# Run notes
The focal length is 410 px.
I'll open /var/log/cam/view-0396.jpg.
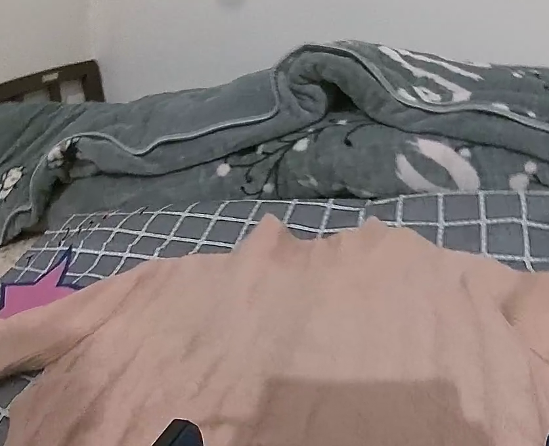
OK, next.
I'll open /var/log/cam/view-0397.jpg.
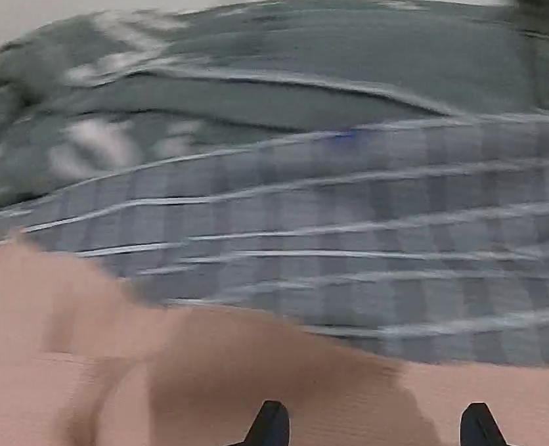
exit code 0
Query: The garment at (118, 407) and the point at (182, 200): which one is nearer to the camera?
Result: the garment at (118, 407)
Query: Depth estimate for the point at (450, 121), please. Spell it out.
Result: eleven inches
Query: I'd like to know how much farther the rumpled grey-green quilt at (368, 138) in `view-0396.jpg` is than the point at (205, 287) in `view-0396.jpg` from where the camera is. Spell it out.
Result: five inches
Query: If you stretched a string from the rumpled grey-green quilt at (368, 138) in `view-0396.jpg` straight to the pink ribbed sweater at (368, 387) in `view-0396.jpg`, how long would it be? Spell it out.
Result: thirteen inches
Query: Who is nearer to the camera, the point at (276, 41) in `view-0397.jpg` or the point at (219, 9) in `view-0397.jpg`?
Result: the point at (276, 41) in `view-0397.jpg`
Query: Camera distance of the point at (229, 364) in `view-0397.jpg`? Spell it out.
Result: seven inches
